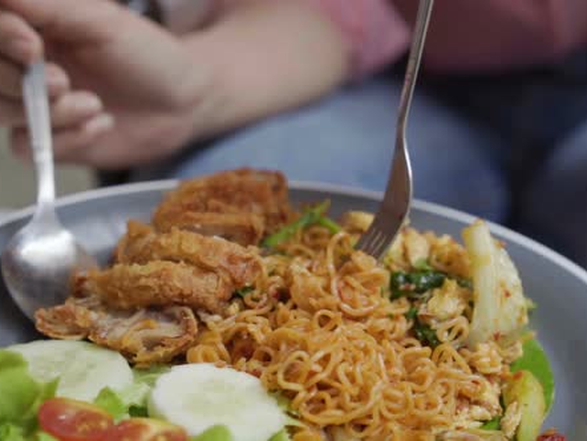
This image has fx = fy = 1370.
Of the spoon handle and the fried chicken piece @ (x=122, y=328), the more distant from the viewpoint is the spoon handle.
Measured from the camera, the metal spoon is 27.2 in away.
The spoon handle measures 0.5 in across.
Measured along its longest side, the cucumber slice @ (x=76, y=367) is about 2.2 in.
